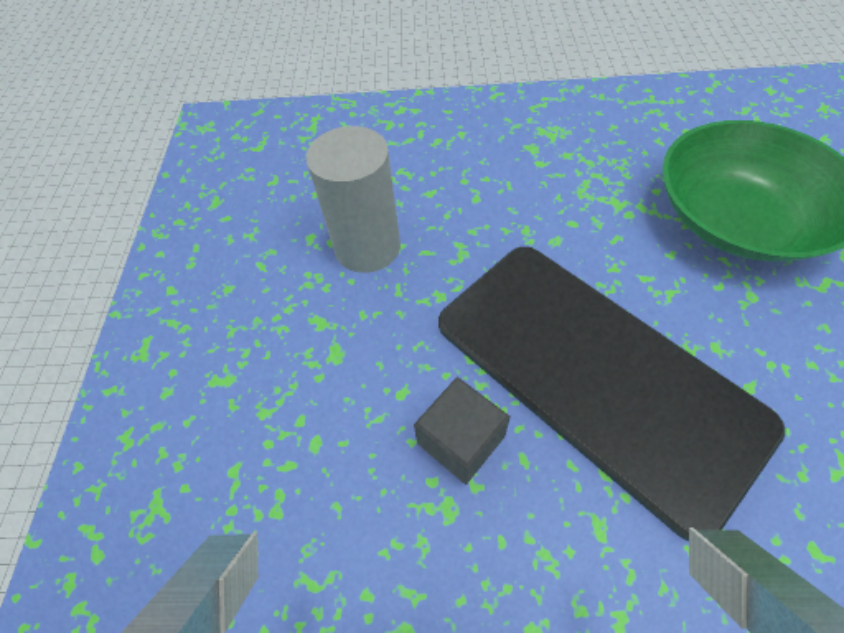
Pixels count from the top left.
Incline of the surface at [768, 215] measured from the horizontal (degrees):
0
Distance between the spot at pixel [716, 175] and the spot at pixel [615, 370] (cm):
16
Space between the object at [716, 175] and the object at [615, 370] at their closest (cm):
6
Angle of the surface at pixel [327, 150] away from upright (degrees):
90
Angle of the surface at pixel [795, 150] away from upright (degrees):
31
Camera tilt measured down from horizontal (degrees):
58
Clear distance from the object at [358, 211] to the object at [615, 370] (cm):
5
